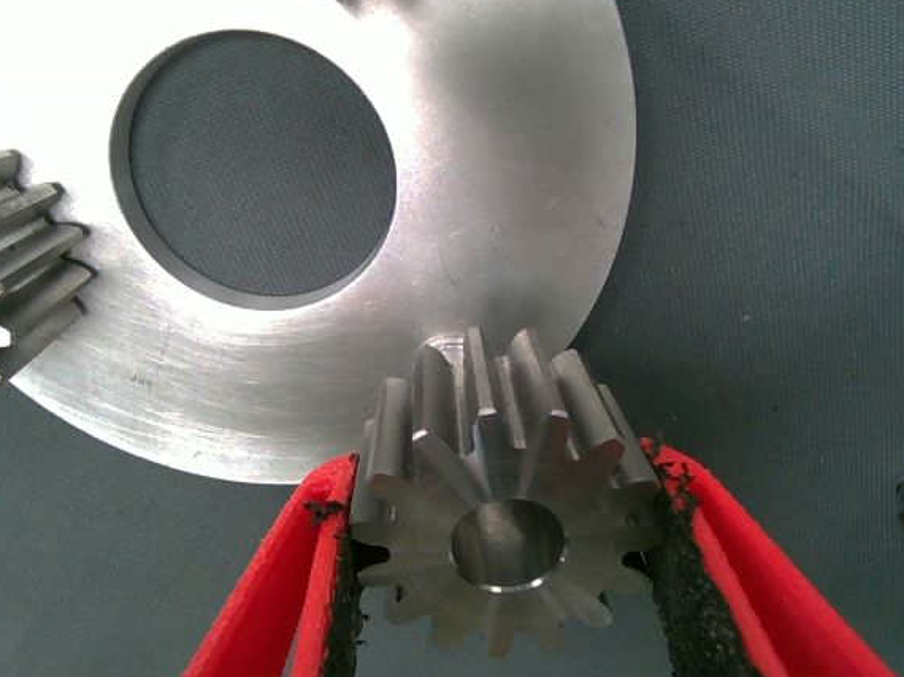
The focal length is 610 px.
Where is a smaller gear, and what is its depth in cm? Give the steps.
Position in the image: (501, 508)
Endpoints: (487, 636), (536, 341)
Size in the image = sqrt((536 - 487)^2 + (636 - 341)^2) = 299 px
True size ≈ 4.2 cm
Depth = focal length * true size / size in the image = 610 * 4.2 / 299 = 8.6 cm
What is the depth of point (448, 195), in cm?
11.4
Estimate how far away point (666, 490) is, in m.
0.078
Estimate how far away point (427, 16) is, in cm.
10.2
